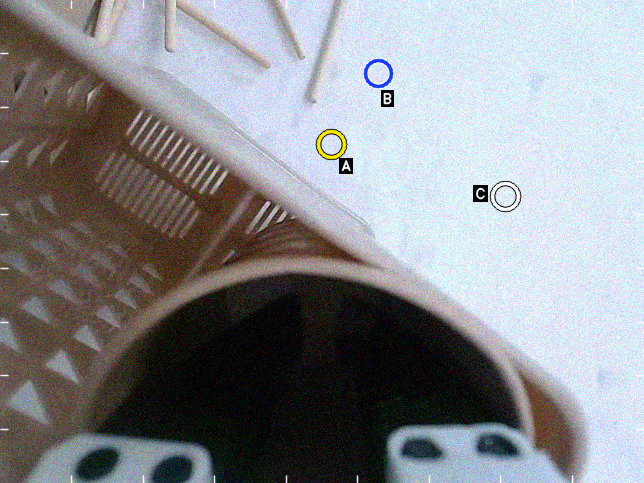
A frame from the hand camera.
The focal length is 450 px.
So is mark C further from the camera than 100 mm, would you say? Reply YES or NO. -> YES
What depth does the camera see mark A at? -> 242 mm
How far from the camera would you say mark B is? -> 249 mm
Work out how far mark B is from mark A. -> 48 mm
